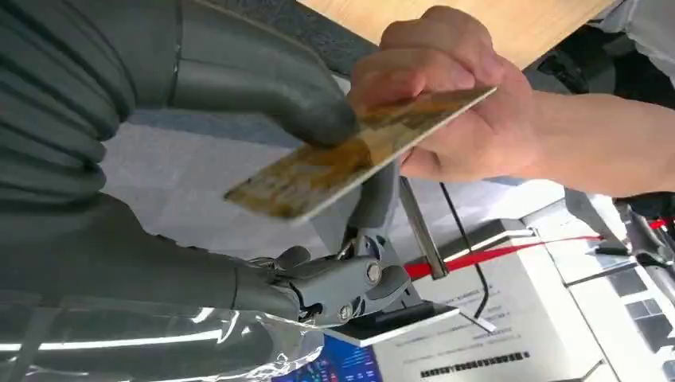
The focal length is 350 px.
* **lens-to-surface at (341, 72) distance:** 1.458 m
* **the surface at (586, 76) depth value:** 0.759 m
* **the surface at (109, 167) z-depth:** 1.560 m
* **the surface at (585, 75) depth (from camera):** 0.760 m
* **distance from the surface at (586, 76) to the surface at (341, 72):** 0.918 m
